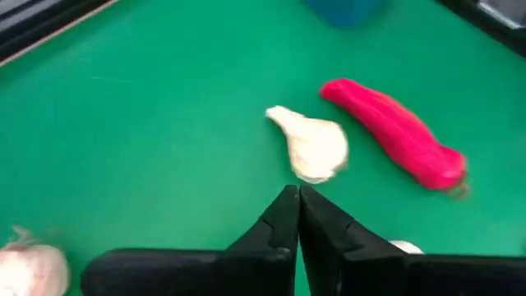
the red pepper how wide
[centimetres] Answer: About 3.5 cm, judging by the image.
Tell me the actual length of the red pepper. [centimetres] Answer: Maybe 15.2 cm.
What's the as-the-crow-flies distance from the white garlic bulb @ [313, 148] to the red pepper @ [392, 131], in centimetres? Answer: Best guess: 7.2 cm.
